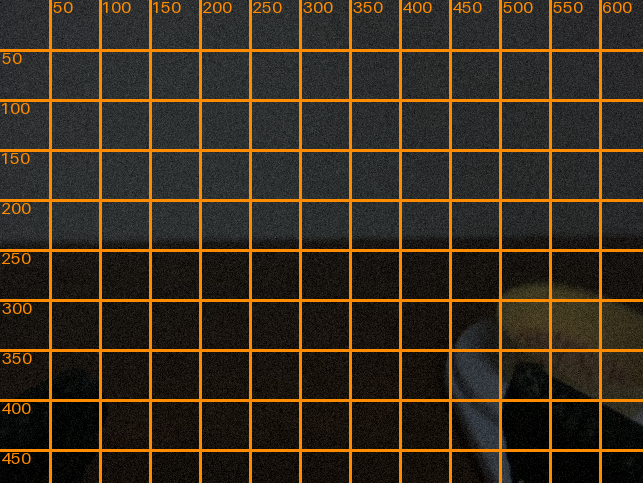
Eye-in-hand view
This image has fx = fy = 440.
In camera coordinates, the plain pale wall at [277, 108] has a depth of 56.4 cm.
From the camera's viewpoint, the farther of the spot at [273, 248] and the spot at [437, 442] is the spot at [273, 248].
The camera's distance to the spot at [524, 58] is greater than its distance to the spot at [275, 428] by 26.3 cm.
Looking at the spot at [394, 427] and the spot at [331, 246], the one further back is the spot at [331, 246].
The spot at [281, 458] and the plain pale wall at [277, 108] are 41.8 cm apart.
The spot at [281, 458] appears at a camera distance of 30.0 cm.
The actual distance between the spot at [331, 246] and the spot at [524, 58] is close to 36.0 cm.
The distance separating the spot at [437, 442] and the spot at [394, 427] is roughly 3.2 cm.
